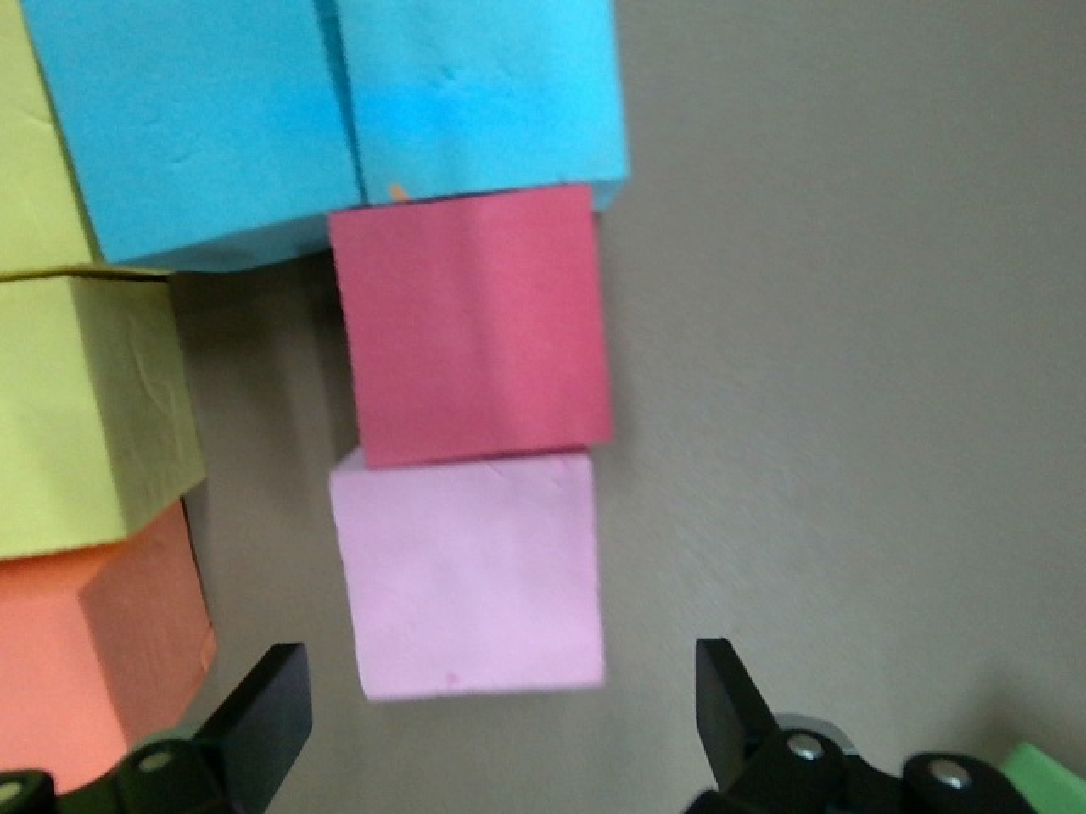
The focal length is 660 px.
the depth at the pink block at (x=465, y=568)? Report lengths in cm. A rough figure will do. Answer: Roughly 16 cm.
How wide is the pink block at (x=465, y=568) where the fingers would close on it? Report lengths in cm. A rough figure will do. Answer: Maybe 6 cm.
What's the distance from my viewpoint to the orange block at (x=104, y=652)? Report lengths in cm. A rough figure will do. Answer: I'd estimate 16 cm.
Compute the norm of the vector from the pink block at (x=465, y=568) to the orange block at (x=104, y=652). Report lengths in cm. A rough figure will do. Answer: Estimated: 9 cm.
